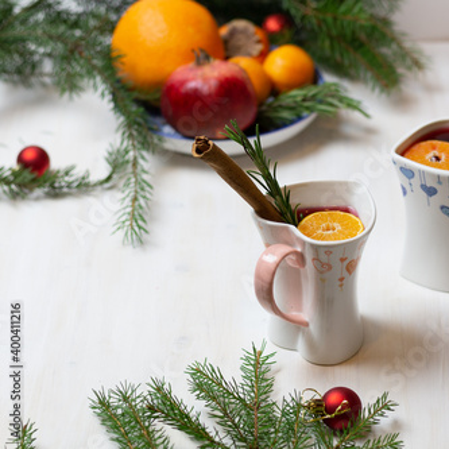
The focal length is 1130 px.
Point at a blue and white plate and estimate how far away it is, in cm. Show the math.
Pixel: (225, 143)
Edges: (162, 139), (313, 120)
Span in pixels = sqrt((313 - 162)^2 + (139 - 120)^2) = 152 px
Real span ≈ 13.7 cm
Distance = focal length * real span / span in pixels = 1130 * 13.7 / 152 = 101.8 cm
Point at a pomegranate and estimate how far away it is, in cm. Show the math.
Pixel: (208, 97)
Edges: (161, 101), (255, 95)
Span in pixels = sqrt((255 - 161)^2 + (101 - 95)^2) = 94 px
Real span ≈ 8.4 cm
Distance = focal length * real span / span in pixels = 1130 * 8.4 / 94 = 101.0 cm
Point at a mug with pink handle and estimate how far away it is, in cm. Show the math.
Pixel: (314, 277)
Edges: (308, 360), (322, 181)
Span in pixels = sqrt((322 - 308)^2 + (360 - 181)^2) = 180 px
Real span ≈ 12.8 cm
Distance = focal length * real span / span in pixels = 1130 * 12.8 / 180 = 80.4 cm
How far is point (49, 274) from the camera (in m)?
0.904
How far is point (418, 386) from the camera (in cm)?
81.0
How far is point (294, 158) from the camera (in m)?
1.035
